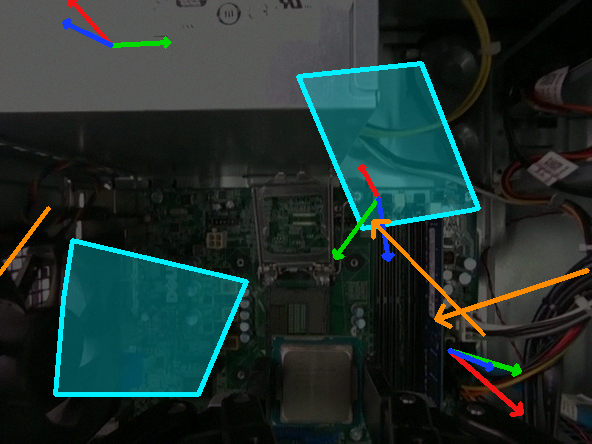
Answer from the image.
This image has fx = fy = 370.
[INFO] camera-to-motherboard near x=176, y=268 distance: 9.6in.
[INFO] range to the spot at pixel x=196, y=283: 9.6in.
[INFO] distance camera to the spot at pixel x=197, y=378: 9.6in.
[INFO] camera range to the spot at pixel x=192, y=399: 9.5in.
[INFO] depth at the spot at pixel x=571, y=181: 6.6in.
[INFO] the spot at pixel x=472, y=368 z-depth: 8.5in.
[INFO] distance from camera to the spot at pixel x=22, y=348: 5.2in.
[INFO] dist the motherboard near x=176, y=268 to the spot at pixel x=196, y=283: 0.7in.
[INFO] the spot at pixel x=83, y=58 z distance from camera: 4.0in.
